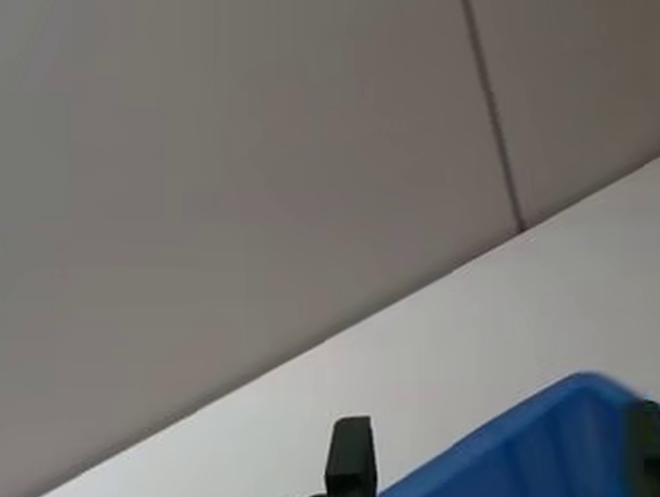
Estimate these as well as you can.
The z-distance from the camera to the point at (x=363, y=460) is 172 mm.
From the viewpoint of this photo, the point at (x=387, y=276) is 594 mm away.
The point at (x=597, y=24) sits 625 mm from the camera.
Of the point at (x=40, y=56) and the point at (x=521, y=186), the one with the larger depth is the point at (x=521, y=186).
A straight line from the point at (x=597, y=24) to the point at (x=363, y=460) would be 553 mm long.
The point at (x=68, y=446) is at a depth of 518 mm.
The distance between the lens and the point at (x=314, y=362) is 552 mm.
